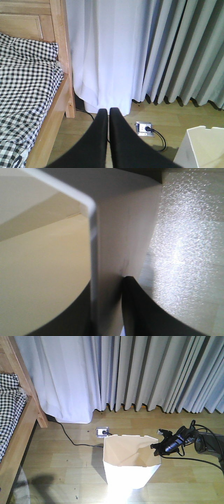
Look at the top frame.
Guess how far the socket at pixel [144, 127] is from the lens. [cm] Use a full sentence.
From the viewpoint of this photo, the socket at pixel [144, 127] is 124.8 centimetres away.
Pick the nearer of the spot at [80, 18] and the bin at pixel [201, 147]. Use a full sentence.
Between the spot at [80, 18] and the bin at pixel [201, 147], the one that comes first in depth is the bin at pixel [201, 147].
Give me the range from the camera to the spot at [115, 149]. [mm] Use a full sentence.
In camera coordinates, the spot at [115, 149] has a depth of 75 millimetres.
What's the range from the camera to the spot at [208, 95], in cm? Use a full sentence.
The spot at [208, 95] sits 140.3 centimetres from the camera.
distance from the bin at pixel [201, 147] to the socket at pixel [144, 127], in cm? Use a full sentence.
Measured point to point, the bin at pixel [201, 147] and the socket at pixel [144, 127] are 49.1 centimetres apart.
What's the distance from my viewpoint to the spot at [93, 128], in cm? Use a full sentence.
In camera coordinates, the spot at [93, 128] has a depth of 9.0 centimetres.
